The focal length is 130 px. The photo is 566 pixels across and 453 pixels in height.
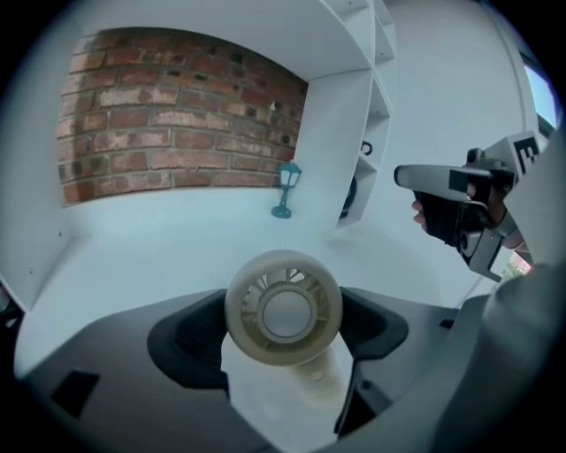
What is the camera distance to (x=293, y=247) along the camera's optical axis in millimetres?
322

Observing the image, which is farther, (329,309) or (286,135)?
(286,135)

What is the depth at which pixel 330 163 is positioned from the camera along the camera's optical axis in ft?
1.208

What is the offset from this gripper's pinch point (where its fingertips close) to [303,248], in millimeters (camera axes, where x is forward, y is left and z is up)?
(216, -45, -4)

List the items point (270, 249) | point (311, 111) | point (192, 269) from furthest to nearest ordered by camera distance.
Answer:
point (311, 111)
point (270, 249)
point (192, 269)

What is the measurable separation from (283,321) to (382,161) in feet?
2.193

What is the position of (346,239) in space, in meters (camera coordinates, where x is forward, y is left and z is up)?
(0.411, -0.208, -0.047)

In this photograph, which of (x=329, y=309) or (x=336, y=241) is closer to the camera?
(x=329, y=309)

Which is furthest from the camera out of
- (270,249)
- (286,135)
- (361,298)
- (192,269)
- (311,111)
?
(286,135)

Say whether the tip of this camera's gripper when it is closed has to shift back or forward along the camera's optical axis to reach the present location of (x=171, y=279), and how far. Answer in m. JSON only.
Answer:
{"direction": "forward", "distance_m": 0.061}

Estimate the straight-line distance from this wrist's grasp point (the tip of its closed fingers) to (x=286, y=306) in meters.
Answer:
0.025

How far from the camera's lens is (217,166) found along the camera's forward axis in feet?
1.310

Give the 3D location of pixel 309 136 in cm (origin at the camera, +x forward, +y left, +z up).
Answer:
(40.0, -9.3, 29.9)

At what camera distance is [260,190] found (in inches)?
17.77

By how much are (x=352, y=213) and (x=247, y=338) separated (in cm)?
64.5

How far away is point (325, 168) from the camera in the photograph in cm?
38.4

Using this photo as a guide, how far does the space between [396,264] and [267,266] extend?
0.437 m

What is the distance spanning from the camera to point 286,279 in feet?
0.305

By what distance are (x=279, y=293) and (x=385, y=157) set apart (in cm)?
67.0

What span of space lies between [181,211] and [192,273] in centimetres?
21.2

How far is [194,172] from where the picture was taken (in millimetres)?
359

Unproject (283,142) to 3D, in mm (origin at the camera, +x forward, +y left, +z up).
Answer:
(518, -5, 350)

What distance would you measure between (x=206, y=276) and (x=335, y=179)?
395 millimetres

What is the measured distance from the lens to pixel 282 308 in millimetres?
85

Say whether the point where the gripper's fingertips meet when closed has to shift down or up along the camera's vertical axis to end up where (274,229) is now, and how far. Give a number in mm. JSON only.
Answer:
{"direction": "up", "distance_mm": 40}

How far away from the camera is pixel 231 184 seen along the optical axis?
0.459 metres

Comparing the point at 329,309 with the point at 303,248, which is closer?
the point at 329,309
